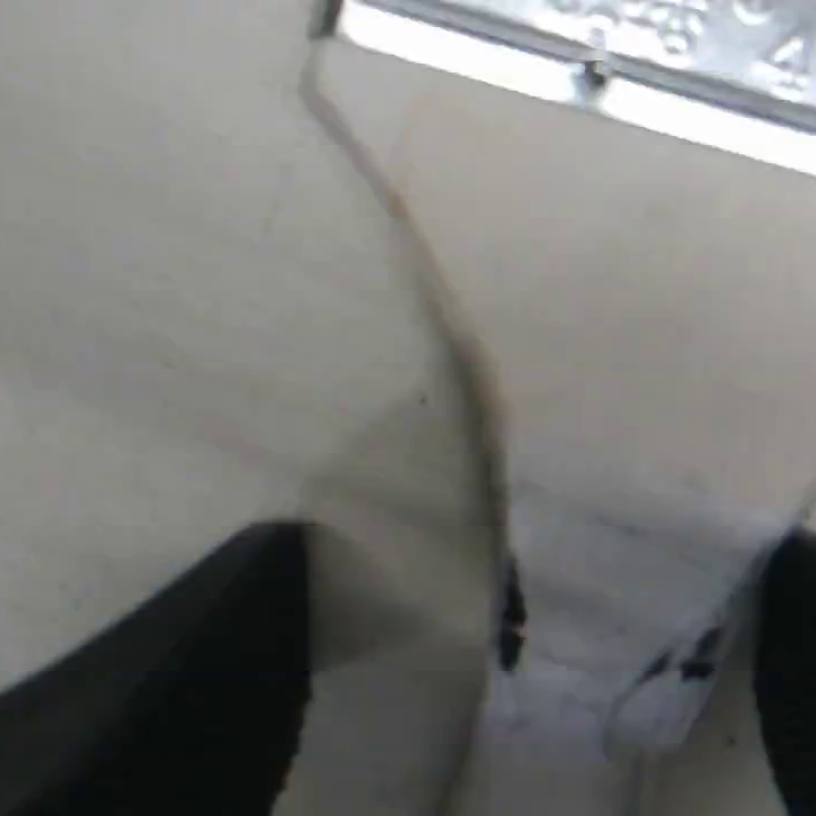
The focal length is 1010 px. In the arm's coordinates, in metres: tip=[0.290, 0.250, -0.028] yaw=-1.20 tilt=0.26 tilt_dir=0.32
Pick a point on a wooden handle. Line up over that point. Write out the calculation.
Wooden handle: pixel (581, 635)
Spot straight below the gripper: (531, 606)
Gap right in the picture ≈ 0.005 m
Gap up in the picture ≈ -0.001 m
Picture right, in the arm's axes = (cos(yaw), sin(yaw)) = (cos(-1.20), sin(-1.20)) = (0.362, -0.932)
Picture up, in the arm's axes = (-sin(yaw), cos(yaw)) = (0.932, 0.362)
Move = gap right × picture right + gap up × picture up = 0.005 × (0.362, -0.932) + (-0.001) × (0.932, 0.362) = (0.001, -0.005) m
Goal = tip + move = (0.290, 0.250) + (0.001, -0.005) = (0.291, 0.245) m
Distance to move = √(0.001² + (-0.005)²) = 0.005 m
Lined up to begin with (within 0.02 m)? 0.005 < 0.02, so yes
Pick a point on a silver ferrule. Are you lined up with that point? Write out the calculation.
Silver ferrule: pixel (808, 124)
Spot straight below the gripper: (531, 606)
Gap right in the picture ≈ 0.028 m
Gap up in the picture ≈ 0.057 m
Picture right, in the arm's axes = (cos(yaw), sin(yaw)) = (cos(-1.20), sin(-1.20)) = (0.362, -0.932)
Picture up, in the arm's axes = (-sin(yaw), cos(yaw)) = (0.932, 0.362)
Move = gap right × picture right + gap up × picture up = 0.028 × (0.362, -0.932) + 0.057 × (0.932, 0.362) = (0.063, -0.005) m
Goal = tip + move = (0.290, 0.250) + (0.063, -0.005) = (0.353, 0.245) m
Distance to move = √(0.063² + (-0.005)²) = 0.063 m
Lined up (within 0.02 m)? 0.063 ≥ 0.02, so no
